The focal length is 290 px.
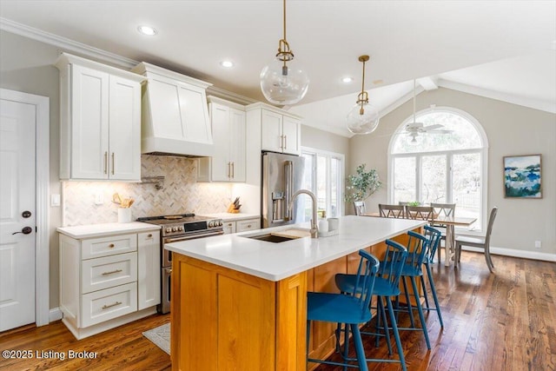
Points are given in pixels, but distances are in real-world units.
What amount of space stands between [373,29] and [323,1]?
668 mm

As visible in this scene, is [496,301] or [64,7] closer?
[64,7]

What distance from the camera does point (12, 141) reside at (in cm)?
258

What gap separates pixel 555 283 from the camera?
403 centimetres

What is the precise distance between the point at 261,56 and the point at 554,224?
598 centimetres

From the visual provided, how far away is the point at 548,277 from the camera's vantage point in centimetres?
431

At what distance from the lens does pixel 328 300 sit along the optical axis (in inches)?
71.8

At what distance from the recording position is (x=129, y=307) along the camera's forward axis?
2.78 m

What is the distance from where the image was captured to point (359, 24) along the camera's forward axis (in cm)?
257

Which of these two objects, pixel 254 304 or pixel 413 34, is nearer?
pixel 254 304

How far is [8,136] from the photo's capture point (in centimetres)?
256

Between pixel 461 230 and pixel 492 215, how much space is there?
1890 millimetres

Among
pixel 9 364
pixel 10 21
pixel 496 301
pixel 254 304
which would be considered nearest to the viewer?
pixel 254 304

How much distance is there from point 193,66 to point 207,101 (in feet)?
1.62

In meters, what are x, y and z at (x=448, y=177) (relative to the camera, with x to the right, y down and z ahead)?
(3.82, -0.18, 6.43)

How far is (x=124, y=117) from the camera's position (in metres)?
3.00

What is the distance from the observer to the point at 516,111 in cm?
556

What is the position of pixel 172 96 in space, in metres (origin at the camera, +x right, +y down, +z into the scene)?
(-1.22, -1.03, 3.33)

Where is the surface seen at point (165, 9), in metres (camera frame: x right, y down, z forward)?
(-0.92, -1.44, 2.35)

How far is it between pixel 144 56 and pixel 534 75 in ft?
17.6

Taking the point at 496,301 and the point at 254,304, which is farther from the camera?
the point at 496,301

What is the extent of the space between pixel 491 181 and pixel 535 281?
2351 mm

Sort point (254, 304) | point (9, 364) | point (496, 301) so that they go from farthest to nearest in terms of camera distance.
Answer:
point (496, 301)
point (9, 364)
point (254, 304)
